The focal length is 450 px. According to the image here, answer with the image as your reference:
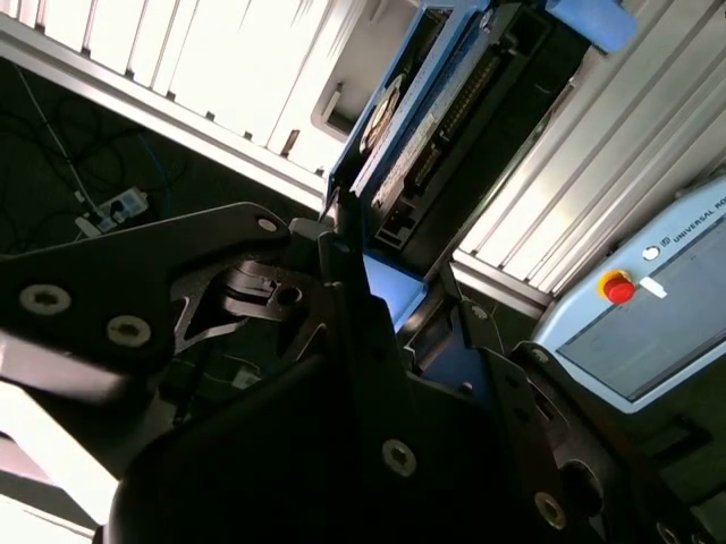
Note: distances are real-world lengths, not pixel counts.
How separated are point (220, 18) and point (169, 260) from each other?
15.40 inches

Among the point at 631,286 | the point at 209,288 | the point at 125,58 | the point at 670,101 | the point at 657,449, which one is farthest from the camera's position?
the point at 657,449

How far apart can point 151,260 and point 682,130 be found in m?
0.540

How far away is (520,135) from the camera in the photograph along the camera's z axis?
11.5 cm

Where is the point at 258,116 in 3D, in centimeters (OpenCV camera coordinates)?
(-10.1, -15.0, 43.8)

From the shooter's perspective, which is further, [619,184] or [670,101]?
[619,184]

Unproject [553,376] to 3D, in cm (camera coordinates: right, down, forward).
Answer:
(4.9, 2.7, 11.4)

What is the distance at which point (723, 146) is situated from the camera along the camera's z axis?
0.462 metres

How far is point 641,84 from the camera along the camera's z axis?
16.91 inches

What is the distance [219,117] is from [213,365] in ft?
4.451

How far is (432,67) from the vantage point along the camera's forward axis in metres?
0.132

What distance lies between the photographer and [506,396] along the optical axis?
0.293ft

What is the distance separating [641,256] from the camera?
0.483 metres

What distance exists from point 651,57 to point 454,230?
16.72 inches

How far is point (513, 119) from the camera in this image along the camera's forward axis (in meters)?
0.114

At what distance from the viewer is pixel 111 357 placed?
0.062 metres

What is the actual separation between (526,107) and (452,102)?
0.019m

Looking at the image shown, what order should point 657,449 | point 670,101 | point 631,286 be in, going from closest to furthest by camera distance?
point 670,101 < point 631,286 < point 657,449

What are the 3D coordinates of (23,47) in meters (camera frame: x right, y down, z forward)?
(-0.306, -0.202, 0.403)

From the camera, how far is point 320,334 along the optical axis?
0.093 metres

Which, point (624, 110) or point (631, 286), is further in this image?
point (631, 286)

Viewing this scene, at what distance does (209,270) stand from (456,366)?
0.201ft
